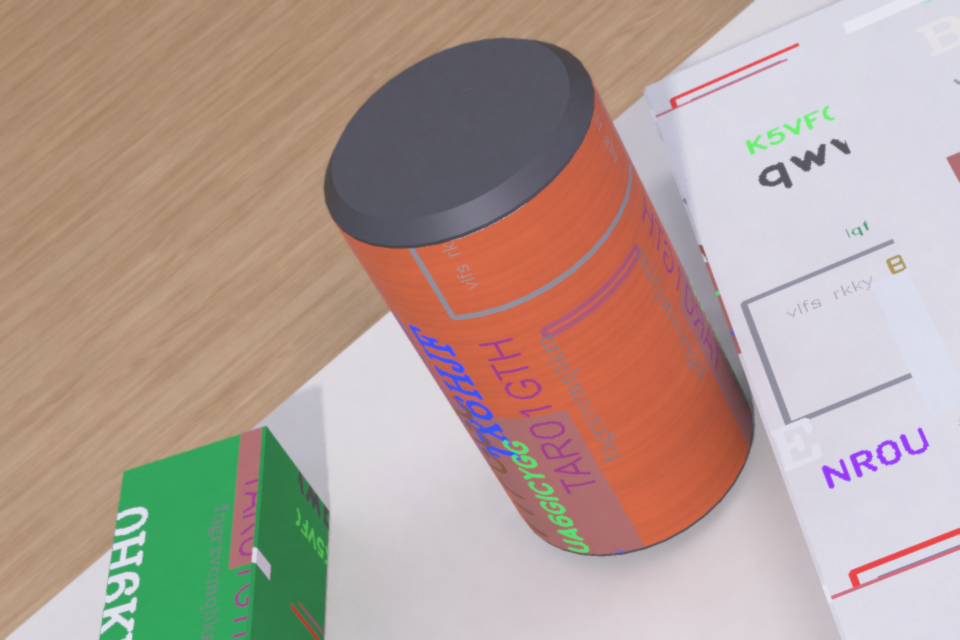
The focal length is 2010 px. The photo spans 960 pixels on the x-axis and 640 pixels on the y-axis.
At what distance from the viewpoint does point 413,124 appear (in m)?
0.454

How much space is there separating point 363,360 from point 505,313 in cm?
16.2

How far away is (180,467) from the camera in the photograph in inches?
21.14

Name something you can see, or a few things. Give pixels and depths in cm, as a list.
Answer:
- can (542, 293): 44.2 cm

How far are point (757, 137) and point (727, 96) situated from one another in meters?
0.022

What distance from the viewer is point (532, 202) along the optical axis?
0.427 metres

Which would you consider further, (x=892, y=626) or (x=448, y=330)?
(x=448, y=330)

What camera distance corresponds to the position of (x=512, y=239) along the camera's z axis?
43.1cm

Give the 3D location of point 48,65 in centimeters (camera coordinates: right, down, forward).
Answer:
(-55.2, -32.5, 257.4)

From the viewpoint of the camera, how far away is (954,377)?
458 millimetres

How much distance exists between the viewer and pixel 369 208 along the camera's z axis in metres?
0.440

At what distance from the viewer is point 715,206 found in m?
0.530

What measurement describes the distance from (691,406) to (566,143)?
0.084 metres

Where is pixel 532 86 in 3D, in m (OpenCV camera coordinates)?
(0.012, -0.052, 0.446)

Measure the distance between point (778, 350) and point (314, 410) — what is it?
6.40 inches

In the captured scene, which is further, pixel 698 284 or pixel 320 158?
pixel 320 158

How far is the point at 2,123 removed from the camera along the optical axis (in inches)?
99.22

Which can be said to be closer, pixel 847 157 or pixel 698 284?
pixel 847 157
